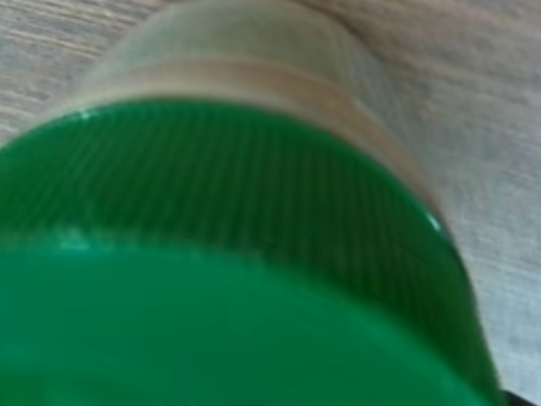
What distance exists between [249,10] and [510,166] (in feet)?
0.21

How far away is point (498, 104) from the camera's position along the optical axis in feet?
0.38

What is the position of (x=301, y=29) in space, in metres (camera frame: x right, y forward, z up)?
(0.005, 0.098, 0.031)

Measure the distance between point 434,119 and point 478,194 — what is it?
0.070ft

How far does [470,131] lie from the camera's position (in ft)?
0.39

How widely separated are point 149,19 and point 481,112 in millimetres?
70

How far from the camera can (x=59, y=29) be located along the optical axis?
0.11m

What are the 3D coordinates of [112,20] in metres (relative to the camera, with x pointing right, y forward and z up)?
(-0.032, 0.109, 0.037)

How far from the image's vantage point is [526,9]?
0.345 feet

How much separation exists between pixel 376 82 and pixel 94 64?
0.184 feet

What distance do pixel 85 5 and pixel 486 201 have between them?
0.10 m

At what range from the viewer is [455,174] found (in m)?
0.12

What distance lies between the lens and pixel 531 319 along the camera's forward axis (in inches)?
5.63

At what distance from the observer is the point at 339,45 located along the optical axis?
0.10m

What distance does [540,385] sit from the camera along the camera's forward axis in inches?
6.09

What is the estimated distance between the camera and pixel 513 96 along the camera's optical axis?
114mm

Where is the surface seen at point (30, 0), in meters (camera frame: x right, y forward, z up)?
(-0.049, 0.107, 0.041)
